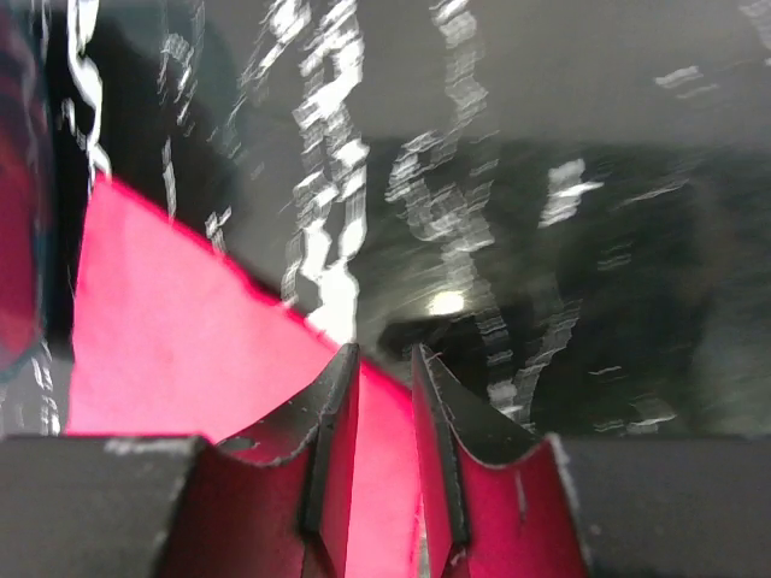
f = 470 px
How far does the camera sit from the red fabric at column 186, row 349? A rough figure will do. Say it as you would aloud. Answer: Twenty centimetres
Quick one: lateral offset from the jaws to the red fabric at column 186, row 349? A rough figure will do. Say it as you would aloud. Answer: Nine centimetres left
